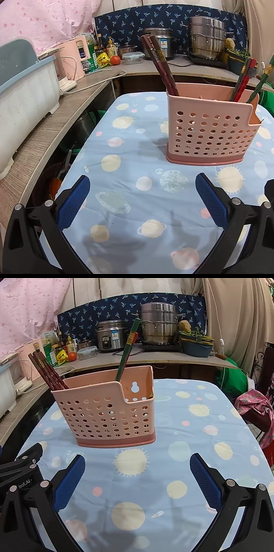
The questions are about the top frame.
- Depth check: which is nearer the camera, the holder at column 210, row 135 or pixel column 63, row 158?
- the holder at column 210, row 135
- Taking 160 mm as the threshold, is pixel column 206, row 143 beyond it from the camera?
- yep
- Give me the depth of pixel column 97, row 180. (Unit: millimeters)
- 250 mm
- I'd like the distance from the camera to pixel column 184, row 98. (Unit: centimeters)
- 16.0 cm
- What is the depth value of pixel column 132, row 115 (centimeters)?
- 40.0 cm
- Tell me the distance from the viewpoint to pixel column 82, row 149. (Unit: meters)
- 0.323 m
